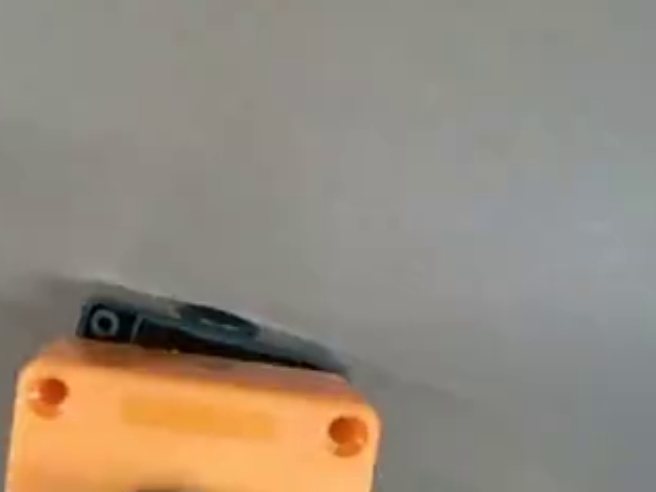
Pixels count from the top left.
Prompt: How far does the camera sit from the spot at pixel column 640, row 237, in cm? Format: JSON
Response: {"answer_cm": 24.7}

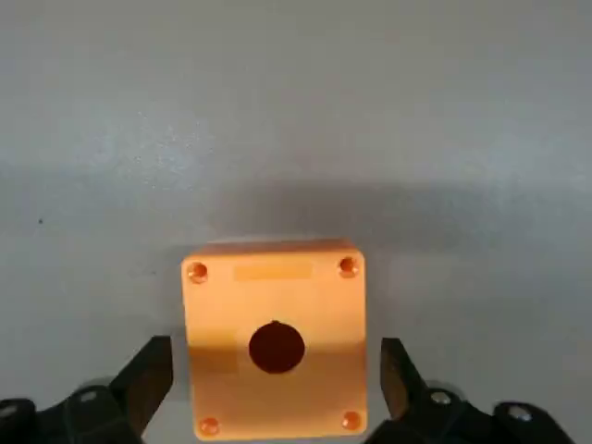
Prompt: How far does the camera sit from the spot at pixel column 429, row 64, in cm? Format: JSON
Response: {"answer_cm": 16.0}

